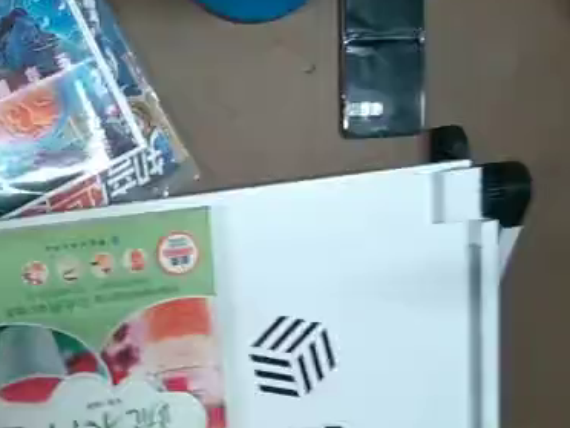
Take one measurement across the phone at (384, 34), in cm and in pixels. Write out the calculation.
Actual span ≈ 7.4 cm
Endpoints: (340, 35), (422, 34)
Span in the image = √((422 - 340)² + (35 - 34)²) = 82 px
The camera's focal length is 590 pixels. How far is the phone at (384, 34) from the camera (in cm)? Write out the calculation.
Depth = focal length · actual span / span in the image = 590 · 7.4 / 82 = 53.2 cm
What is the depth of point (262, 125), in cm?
51.9
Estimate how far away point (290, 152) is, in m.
0.526
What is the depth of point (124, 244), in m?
0.391
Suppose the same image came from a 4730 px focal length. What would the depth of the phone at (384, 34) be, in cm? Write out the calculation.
Depth = focal length · actual span / span in the image = 4730 · 7.4 / 82 = 426.9 cm
